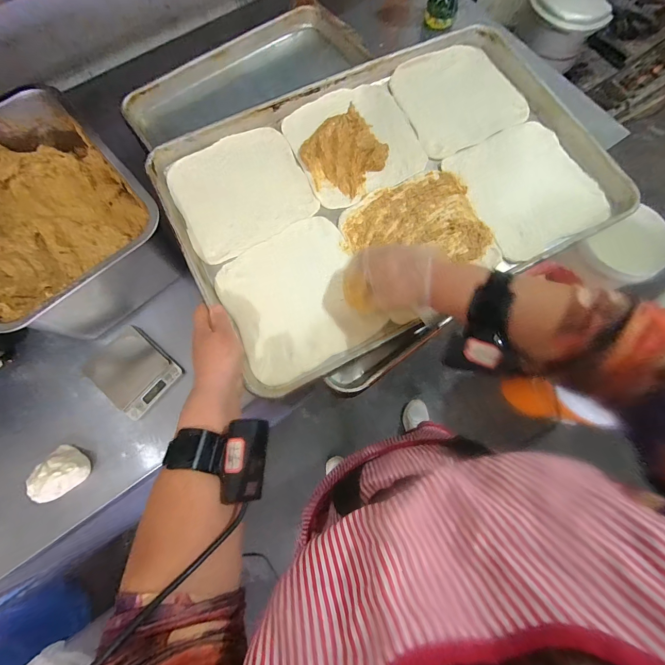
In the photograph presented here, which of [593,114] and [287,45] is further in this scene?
[593,114]

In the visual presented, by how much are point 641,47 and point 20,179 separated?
2071mm

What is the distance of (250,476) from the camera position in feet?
0.929

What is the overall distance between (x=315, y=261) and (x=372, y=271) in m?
0.117

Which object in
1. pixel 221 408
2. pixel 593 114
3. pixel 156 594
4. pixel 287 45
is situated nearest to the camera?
pixel 156 594

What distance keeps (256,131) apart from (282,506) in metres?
1.131

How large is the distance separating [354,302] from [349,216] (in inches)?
5.47

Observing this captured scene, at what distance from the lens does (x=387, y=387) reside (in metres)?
1.320

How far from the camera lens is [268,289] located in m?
0.431

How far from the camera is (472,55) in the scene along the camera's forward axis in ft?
1.773

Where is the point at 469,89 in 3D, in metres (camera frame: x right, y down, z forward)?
(0.227, -0.403, 0.529)

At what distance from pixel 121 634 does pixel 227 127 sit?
1.894ft

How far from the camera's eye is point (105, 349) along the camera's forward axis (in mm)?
552

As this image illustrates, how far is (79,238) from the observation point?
0.515 meters

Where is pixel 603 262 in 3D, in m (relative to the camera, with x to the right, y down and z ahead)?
(0.974, -0.252, 1.147)

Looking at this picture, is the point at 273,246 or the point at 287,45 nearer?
the point at 273,246

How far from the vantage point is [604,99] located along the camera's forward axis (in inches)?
53.74

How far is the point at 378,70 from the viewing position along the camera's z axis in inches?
20.24

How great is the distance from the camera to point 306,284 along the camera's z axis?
1.440 feet

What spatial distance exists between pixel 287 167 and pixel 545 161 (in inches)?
15.69

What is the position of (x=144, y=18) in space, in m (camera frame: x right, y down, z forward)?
(-0.423, -0.704, 0.715)

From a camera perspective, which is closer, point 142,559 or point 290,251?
point 142,559

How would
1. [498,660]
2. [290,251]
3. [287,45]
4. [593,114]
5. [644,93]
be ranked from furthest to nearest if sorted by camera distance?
[644,93]
[593,114]
[287,45]
[290,251]
[498,660]
